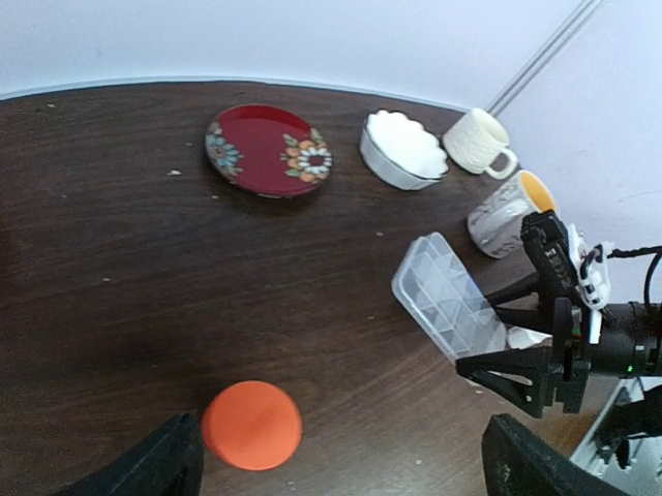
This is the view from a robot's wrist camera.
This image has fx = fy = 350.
**Question:** If the two vertical halves of the frame changed places, would the yellow-lined mug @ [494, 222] be found to the right of the centre line?
**Answer:** no

**Question:** If the yellow-lined mug were pushed toward the left edge of the photo, would it get horizontally farther from the round orange cap @ [251, 423]?
**Answer:** no

**Question:** Reading the image from its top edge downward, does the yellow-lined mug come after the round orange cap @ [251, 423]?
**Answer:** no

**Question:** Suppose the image is mirrored top-to-bottom; is the yellow-lined mug then positioned lower in it than the round orange cap @ [251, 423]?
**Answer:** yes

